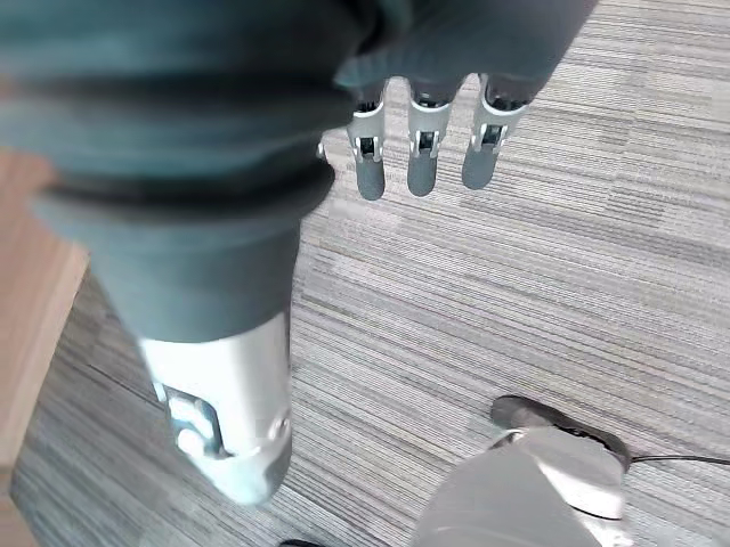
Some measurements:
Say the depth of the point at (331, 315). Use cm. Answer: 64.5
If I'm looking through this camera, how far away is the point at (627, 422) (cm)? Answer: 50.2
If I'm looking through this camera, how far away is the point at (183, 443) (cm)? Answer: 7.6
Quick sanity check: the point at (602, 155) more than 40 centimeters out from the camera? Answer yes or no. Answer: yes
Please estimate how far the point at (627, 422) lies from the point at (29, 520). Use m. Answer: 1.201
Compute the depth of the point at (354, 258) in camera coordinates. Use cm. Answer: 64.8
